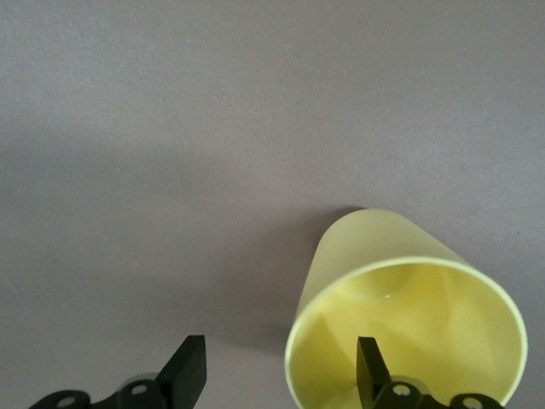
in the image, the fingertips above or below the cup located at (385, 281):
below
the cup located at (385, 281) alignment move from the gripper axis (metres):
right 0.050, up 0.036
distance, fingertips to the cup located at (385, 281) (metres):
0.063
